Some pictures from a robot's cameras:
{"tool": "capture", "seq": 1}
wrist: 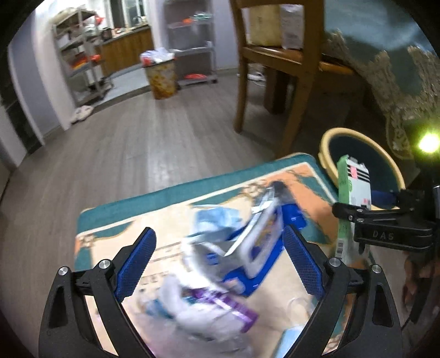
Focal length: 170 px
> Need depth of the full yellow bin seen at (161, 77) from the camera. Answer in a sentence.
From the viewpoint of this photo, the full yellow bin seen at (161, 77) is 38.3 inches away.
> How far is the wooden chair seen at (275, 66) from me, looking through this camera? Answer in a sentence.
The camera sees the wooden chair seen at (275, 66) at a depth of 15.1 inches.
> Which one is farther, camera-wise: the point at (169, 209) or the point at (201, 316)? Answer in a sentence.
Comparing how far the point at (169, 209) and the point at (201, 316) are from the camera, the farther is the point at (169, 209).
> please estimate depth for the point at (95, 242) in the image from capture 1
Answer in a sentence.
The distance between the lens and the point at (95, 242) in the image from capture 1 is 9.0 inches.
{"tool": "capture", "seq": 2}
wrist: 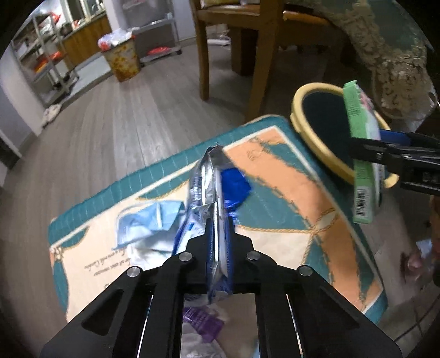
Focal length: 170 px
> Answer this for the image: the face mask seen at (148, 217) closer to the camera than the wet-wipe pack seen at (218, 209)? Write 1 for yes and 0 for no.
0
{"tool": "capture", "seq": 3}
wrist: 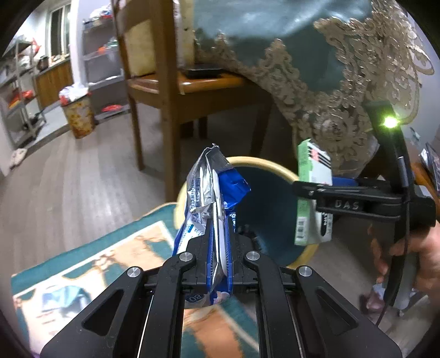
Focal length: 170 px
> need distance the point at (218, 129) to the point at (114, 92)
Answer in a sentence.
A string stretched from the point at (218, 129) to the point at (114, 92) would measure 37.4 inches.
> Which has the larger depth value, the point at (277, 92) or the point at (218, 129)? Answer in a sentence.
Of the point at (277, 92) and the point at (218, 129), the one with the larger depth is the point at (218, 129).
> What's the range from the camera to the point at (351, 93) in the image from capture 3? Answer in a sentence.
The distance from the camera to the point at (351, 93) in the image from capture 3 is 7.3 inches.
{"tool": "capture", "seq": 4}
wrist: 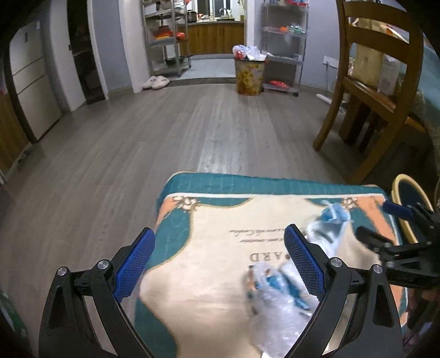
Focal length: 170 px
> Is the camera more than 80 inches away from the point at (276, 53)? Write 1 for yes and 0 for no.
0
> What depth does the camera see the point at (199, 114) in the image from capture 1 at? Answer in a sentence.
Seen from the camera, the point at (199, 114) in the image from capture 1 lies at a depth of 36.2 inches.
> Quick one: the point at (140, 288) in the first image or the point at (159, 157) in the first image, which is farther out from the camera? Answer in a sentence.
Of the point at (159, 157) in the first image and the point at (140, 288) in the first image, the more remote from the camera is the point at (159, 157) in the first image.
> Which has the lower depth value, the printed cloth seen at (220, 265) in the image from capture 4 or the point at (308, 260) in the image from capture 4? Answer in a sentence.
Between the printed cloth seen at (220, 265) in the image from capture 4 and the point at (308, 260) in the image from capture 4, the one more in the foreground is the point at (308, 260) in the image from capture 4.
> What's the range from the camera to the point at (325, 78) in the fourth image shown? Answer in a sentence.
From where the picture was taken, the point at (325, 78) in the fourth image shown is about 47.3 inches away.
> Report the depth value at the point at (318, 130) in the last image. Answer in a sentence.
Looking through the camera, the point at (318, 130) in the last image is about 34.4 inches away.
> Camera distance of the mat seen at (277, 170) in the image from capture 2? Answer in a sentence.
From the lens, the mat seen at (277, 170) in the image from capture 2 is about 9.0 inches away.
